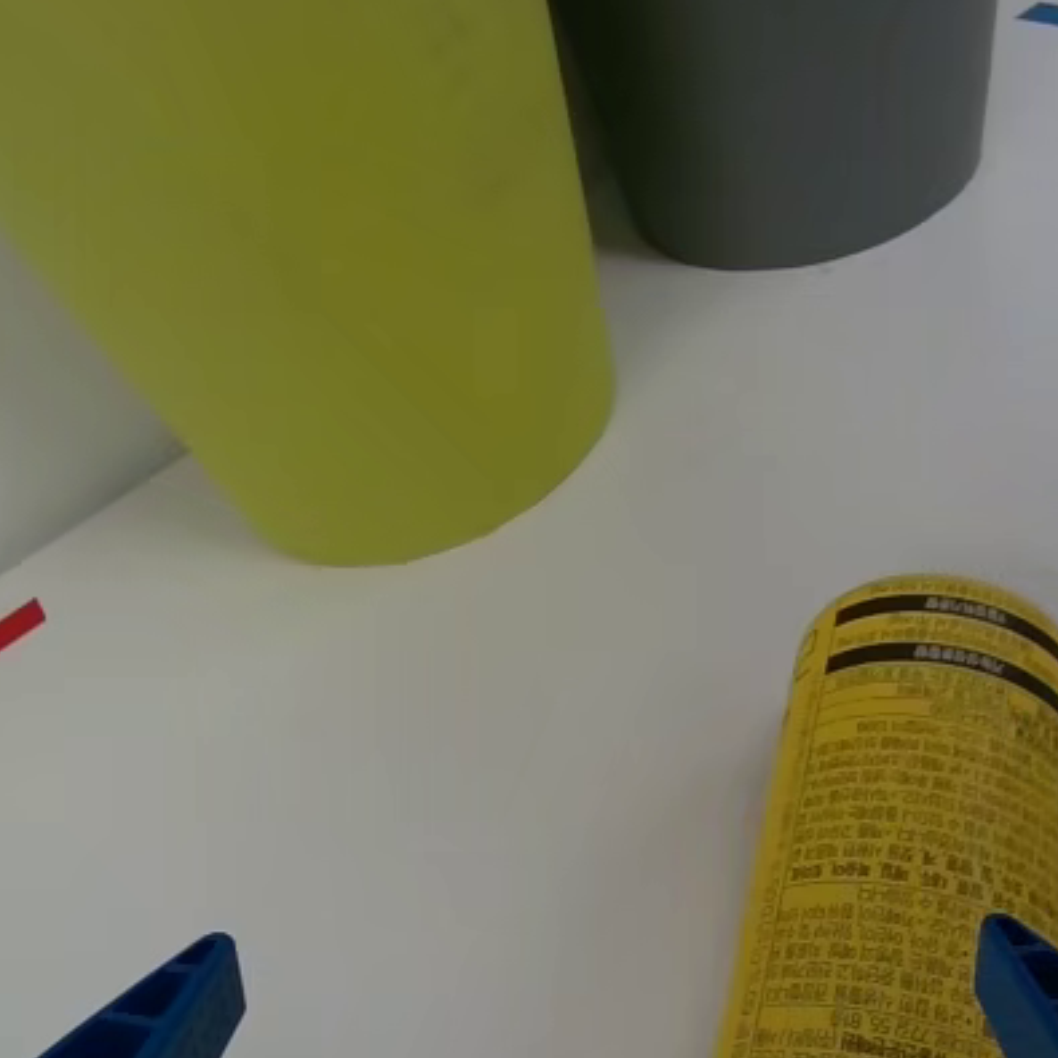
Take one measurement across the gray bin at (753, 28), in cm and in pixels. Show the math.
True size ≈ 16.5 cm
Edge pixels: (566, 30), (992, 30)
Size in the image = 992 - 566 = 426 px
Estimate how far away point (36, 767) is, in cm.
35.7
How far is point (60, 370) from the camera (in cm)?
42.2
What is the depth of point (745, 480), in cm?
35.5
